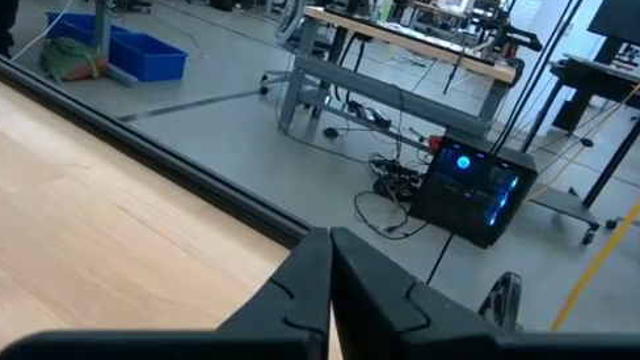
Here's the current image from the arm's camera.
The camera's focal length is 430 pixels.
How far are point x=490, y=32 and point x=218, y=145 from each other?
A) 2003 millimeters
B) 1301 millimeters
A
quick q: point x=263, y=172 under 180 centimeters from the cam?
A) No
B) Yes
A
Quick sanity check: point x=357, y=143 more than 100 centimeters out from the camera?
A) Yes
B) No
A
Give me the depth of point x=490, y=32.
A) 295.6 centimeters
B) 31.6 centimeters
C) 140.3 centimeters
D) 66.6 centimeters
A
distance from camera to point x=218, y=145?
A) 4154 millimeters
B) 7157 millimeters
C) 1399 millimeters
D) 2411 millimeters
D
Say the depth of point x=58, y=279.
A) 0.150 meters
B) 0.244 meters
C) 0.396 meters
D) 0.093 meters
B
